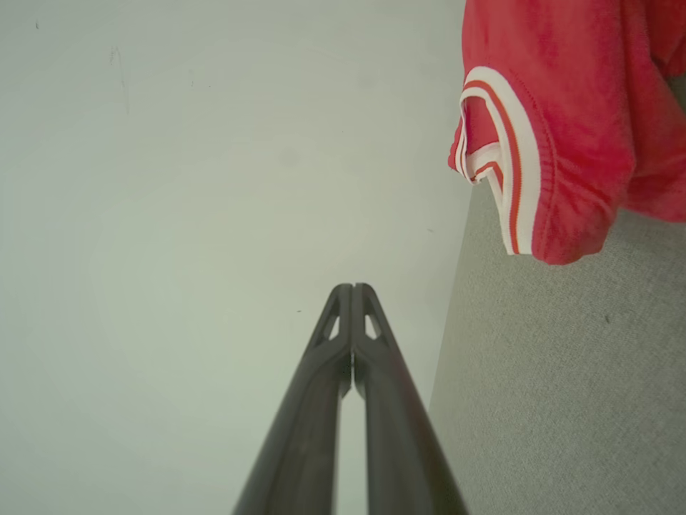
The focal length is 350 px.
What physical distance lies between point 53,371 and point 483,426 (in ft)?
3.003

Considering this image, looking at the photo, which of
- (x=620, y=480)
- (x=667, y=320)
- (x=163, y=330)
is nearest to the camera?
(x=667, y=320)

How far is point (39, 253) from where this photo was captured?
0.664 m

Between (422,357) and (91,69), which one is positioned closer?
(91,69)

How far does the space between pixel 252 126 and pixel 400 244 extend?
31.1 cm

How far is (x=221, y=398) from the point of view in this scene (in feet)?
2.622

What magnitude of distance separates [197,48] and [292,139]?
0.587 ft

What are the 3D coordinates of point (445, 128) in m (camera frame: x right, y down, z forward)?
(0.157, -0.197, 0.527)

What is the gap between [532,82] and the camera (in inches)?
5.19

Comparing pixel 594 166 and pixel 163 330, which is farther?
pixel 163 330

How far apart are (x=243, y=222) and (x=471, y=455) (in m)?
0.488

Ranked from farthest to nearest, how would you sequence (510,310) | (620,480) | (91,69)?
1. (91,69)
2. (510,310)
3. (620,480)

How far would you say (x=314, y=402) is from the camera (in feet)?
0.221

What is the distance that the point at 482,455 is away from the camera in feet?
1.139

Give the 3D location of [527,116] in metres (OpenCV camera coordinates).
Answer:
(0.074, -0.057, 0.136)

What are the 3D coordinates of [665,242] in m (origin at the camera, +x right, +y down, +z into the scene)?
(0.147, -0.007, 0.148)

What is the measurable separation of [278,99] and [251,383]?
0.579 metres

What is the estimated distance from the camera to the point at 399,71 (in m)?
0.499

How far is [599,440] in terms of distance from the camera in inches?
7.22

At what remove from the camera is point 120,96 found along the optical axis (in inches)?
21.07

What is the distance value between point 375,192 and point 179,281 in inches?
15.79

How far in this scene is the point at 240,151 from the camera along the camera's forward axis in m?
0.571

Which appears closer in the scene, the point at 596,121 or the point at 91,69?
the point at 596,121
